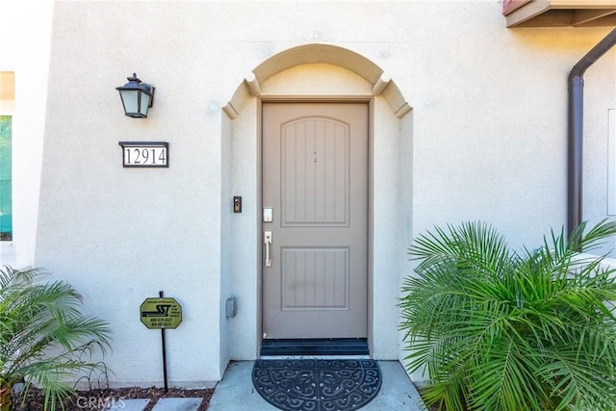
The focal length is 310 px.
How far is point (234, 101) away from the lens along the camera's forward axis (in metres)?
2.54

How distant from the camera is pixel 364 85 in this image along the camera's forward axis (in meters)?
2.76

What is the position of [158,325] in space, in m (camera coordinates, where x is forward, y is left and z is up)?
(2.45, 1.17, -0.94)

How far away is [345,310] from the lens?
2965 millimetres

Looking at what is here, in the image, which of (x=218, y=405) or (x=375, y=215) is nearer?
(x=218, y=405)

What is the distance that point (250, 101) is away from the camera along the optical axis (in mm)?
2764

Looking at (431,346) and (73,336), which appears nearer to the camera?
(431,346)

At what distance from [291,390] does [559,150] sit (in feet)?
9.26

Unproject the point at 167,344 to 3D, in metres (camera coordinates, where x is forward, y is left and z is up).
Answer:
(2.50, 1.12, -1.10)

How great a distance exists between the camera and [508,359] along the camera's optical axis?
144cm

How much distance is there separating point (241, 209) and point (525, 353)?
2.17 m

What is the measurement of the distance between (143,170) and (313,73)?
5.34 feet

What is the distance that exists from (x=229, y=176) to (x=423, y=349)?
196cm

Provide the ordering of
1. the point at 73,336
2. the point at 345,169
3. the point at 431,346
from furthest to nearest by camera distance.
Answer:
the point at 345,169 → the point at 73,336 → the point at 431,346

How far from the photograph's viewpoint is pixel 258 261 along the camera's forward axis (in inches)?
111

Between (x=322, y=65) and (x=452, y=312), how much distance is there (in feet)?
7.15

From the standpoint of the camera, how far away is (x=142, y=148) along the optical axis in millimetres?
2455

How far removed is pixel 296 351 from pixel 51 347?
1974 mm

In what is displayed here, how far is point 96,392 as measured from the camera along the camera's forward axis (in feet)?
8.04

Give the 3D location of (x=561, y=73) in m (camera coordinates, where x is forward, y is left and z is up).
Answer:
(2.49, -2.01, 1.05)

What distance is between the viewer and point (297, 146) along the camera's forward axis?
9.55 feet

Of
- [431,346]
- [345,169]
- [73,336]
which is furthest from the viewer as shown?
[345,169]
